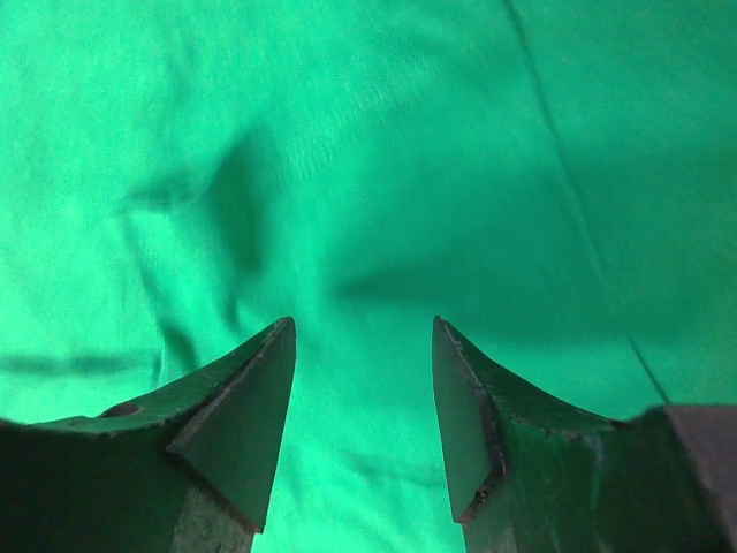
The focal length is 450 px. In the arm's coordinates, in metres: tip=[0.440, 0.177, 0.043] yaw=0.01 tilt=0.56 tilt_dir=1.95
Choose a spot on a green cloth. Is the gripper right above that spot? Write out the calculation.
Green cloth: at (513, 167)
Going straight down, the gripper lands at: (375, 306)
Offset right in the picture ≈ 0.045 m
Offset up in the picture ≈ 0.052 m
Picture right, in the arm's axes = (cos(yaw), sin(yaw)) = (cos(0.01), sin(0.01)) = (1.000, 0.010)
Picture up, in the arm's axes = (-sin(yaw), cos(yaw)) = (-0.010, 1.000)
Move = offset right × picture right + offset up × picture up = 0.045 × (1.000, 0.010) + 0.052 × (-0.010, 1.000) = (0.044, 0.052) m
Goal = tip + move = (0.440, 0.177) + (0.044, 0.052) = (0.484, 0.229) m
Length of the move = √(0.044² + 0.052²) = 0.068 m
Lined up (within 0.02 m)? 0.068 ≥ 0.02, so no
